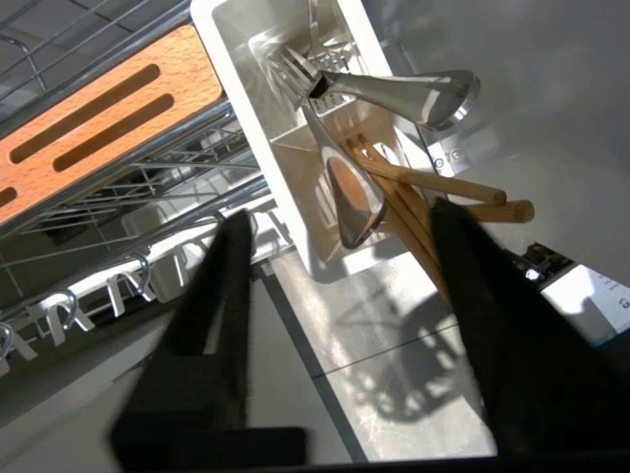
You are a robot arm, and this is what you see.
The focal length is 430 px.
point [388, 296] depth value:
77.0 cm.
closest to lens, point [378, 355] or the slotted wooden strip at [44, 145]:
The slotted wooden strip at [44, 145].
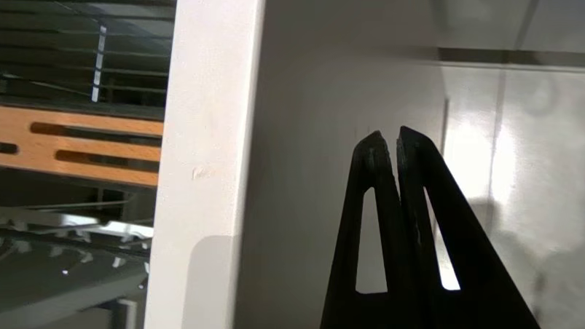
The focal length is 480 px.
the slotted wooden strip at [70, 145] depth value:
35.7 cm.
closest to lens, point [546, 305] or point [30, 292]:
Point [30, 292].
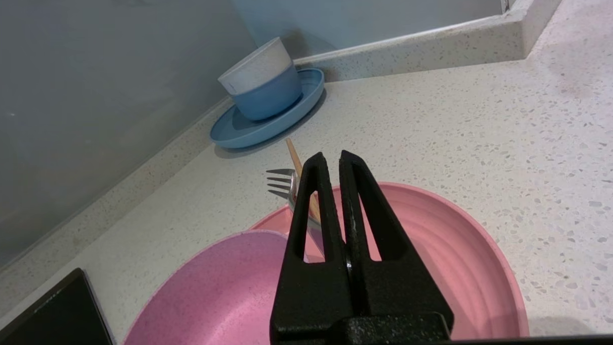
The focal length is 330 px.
the wider shallow oval pink plate at [449, 264] depth value:
17.6 cm.
closest to lens, the matte pink round deep bowl at [223, 295] or point [210, 133]:
The matte pink round deep bowl at [223, 295].
